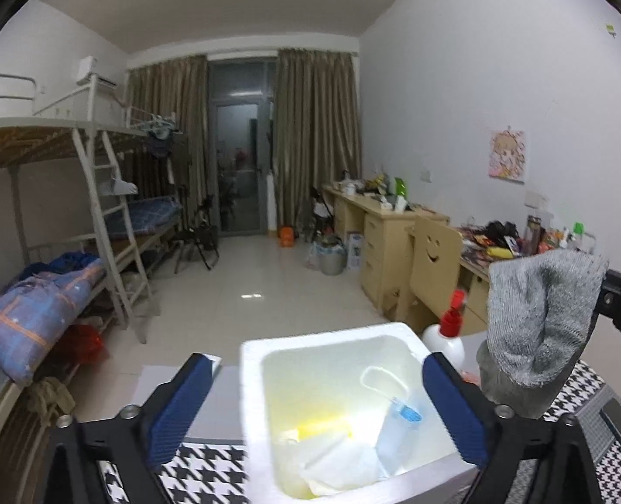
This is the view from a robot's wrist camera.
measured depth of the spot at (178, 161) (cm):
292.0
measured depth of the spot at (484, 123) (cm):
132.0
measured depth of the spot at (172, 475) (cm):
21.0
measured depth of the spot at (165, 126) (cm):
234.2
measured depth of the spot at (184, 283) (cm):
239.4
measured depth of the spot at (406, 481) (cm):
10.9
